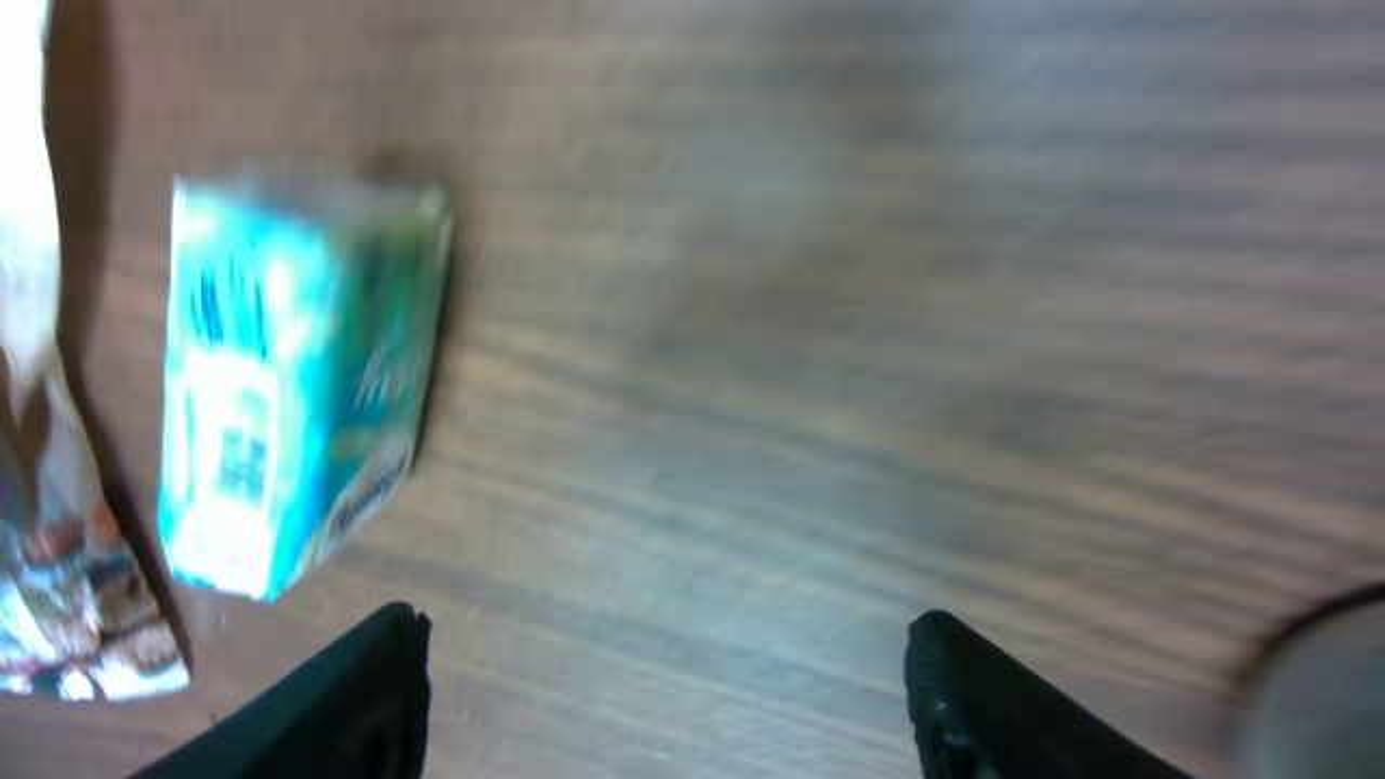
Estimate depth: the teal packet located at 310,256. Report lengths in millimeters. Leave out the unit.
111
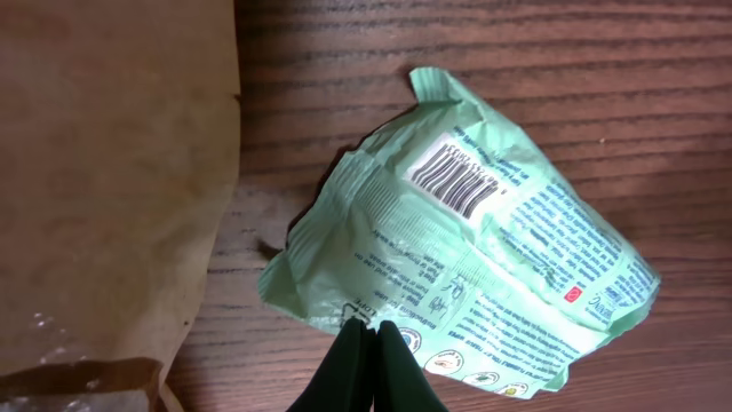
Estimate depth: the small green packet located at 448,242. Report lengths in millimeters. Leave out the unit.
101
